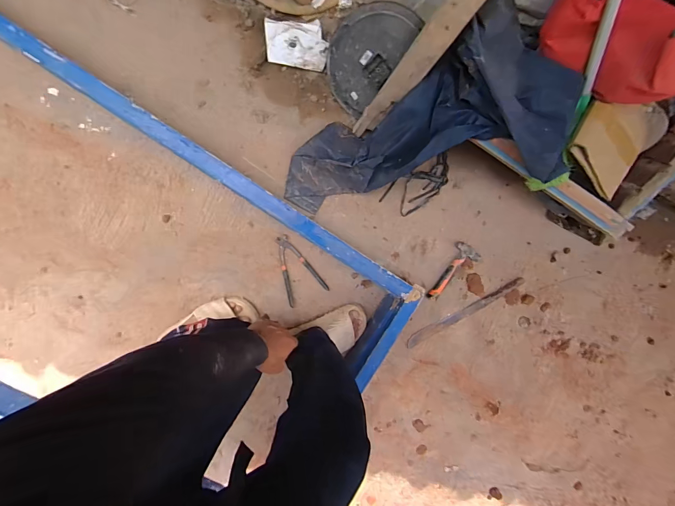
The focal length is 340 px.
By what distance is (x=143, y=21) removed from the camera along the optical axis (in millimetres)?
917

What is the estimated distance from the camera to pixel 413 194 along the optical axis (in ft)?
3.461

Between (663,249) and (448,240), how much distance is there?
854mm

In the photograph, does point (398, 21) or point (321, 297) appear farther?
point (321, 297)

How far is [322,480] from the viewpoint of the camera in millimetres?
585

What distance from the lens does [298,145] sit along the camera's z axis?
1.002 m

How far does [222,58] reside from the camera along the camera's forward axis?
3.109ft

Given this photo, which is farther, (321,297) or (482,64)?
(321,297)

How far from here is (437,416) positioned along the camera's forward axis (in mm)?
1178

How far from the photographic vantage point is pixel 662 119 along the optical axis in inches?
34.29

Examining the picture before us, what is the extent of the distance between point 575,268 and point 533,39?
2.535 feet

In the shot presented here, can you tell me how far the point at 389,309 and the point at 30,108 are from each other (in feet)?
3.684

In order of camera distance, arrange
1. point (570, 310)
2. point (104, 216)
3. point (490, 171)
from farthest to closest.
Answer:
1. point (570, 310)
2. point (490, 171)
3. point (104, 216)

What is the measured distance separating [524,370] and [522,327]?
172 millimetres

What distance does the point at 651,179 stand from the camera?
90.2 centimetres

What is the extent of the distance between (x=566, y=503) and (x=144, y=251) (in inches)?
70.50

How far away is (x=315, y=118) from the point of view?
0.991 metres

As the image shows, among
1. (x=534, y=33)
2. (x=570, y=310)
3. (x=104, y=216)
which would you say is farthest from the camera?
(x=570, y=310)

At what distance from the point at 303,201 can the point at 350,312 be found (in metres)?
0.370

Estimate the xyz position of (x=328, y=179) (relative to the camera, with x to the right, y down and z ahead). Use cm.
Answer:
(-2.6, -21.4, 100.2)

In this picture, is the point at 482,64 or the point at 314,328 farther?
the point at 314,328

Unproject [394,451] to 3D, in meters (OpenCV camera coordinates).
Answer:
(0.197, 0.690, 1.187)

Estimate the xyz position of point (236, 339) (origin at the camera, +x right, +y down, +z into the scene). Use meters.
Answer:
(-0.140, 0.121, 0.475)
